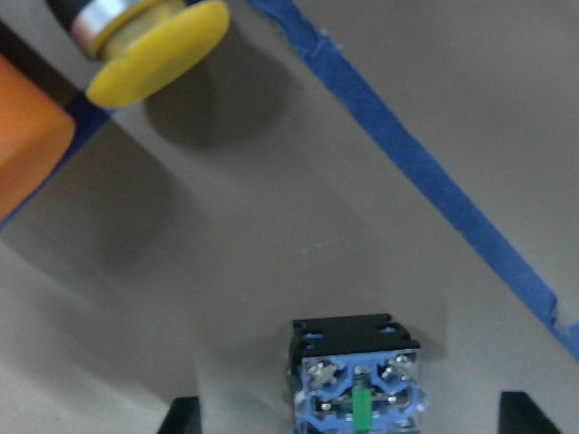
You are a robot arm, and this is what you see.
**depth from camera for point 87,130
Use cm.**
around 14.1 cm

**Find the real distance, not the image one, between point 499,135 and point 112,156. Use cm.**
around 11.7 cm

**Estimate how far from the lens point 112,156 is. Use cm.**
around 14.3 cm

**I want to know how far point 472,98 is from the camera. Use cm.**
around 15.2 cm

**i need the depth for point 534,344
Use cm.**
around 16.9 cm

